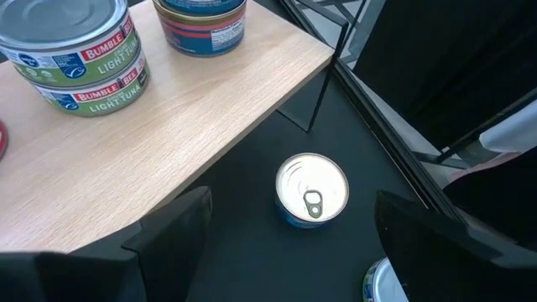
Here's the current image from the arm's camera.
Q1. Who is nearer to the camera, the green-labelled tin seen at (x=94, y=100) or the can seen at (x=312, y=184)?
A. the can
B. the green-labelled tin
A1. B.

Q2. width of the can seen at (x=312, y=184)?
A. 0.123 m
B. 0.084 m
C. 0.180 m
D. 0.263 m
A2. B.

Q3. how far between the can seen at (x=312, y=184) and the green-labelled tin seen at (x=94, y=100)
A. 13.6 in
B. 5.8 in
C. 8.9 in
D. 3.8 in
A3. C.

